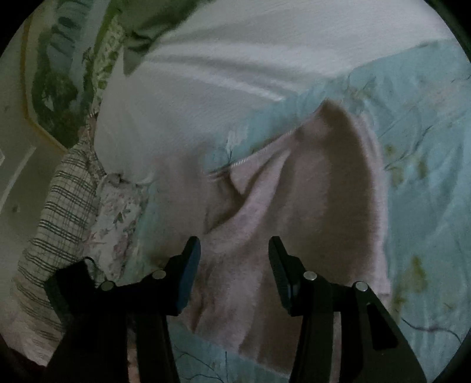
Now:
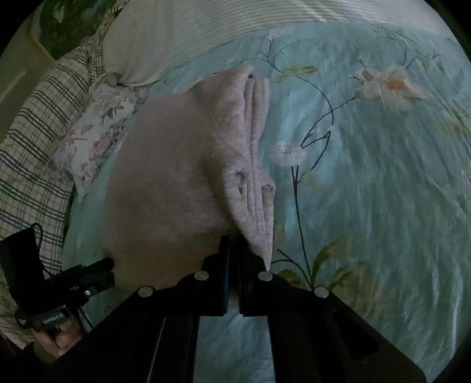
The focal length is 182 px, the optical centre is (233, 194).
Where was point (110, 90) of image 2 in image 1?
[115, 191]
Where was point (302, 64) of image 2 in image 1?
hidden
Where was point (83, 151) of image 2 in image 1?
[106, 253]
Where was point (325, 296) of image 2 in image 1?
on the gripper
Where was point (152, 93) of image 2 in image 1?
[151, 197]
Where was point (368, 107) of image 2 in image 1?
hidden
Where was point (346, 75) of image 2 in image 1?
hidden
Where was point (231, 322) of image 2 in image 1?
out of view
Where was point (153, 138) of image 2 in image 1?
hidden
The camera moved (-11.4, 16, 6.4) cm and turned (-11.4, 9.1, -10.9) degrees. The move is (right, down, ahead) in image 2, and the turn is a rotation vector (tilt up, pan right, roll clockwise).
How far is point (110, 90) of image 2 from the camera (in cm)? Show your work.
Match in image 1: (115, 191)
Lens distortion: too large to triangulate
Estimated depth ≈ 49.2 cm
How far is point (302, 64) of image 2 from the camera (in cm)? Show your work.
Match in image 1: hidden, so can't triangulate
Estimated depth ≈ 21.1 cm
